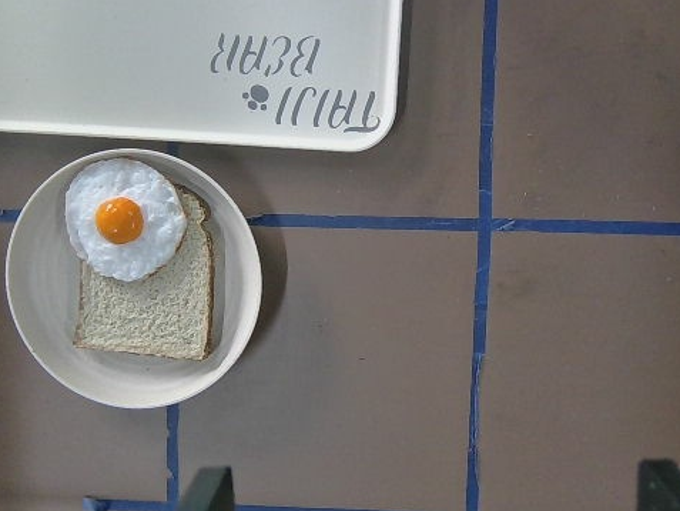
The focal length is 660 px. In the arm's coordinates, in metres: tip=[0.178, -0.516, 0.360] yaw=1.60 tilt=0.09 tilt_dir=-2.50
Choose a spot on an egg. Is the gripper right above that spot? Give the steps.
Egg: pixel (124, 210)
Where the gripper would land: (421, 301)
Gap right in the picture ≈ -0.218 m
Gap up in the picture ≈ 0.073 m
Picture right, in the arm's axes = (cos(yaw), sin(yaw)) = (cos(1.60), sin(1.60)) = (-0.029, 1.000)
Picture up, in the arm's axes = (-sin(yaw), cos(yaw)) = (-1.000, -0.029)
Move = gap right · picture right + gap up · picture up = -0.218 · (-0.029, 1.000) + 0.073 · (-1.000, -0.029) = (-0.067, -0.220) m
Goal = tip + move = (0.178, -0.516) + (-0.067, -0.220) = (0.111, -0.736) m
Distance to move = √((-0.067)² + (-0.220)²) = 0.230 m
Lined up (within 0.02 m)? 0.230 ≥ 0.02, so no
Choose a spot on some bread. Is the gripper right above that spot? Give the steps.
Bread: pixel (156, 316)
Where the gripper would land: (421, 301)
Gap right in the picture ≈ -0.204 m
Gap up in the picture ≈ -0.007 m
Picture right, in the arm's axes = (cos(yaw), sin(yaw)) = (cos(1.60), sin(1.60)) = (-0.029, 1.000)
Picture up, in the arm's axes = (-sin(yaw), cos(yaw)) = (-1.000, -0.029)
Move = gap right · picture right + gap up · picture up = -0.204 · (-0.029, 1.000) + (-0.007) · (-1.000, -0.029) = (0.013, -0.204) m
Goal = tip + move = (0.178, -0.516) + (0.013, -0.204) = (0.191, -0.720) m
Distance to move = √(0.013² + (-0.204)²) = 0.204 m
Lined up (within 0.02 m)? 0.204 ≥ 0.02, so no
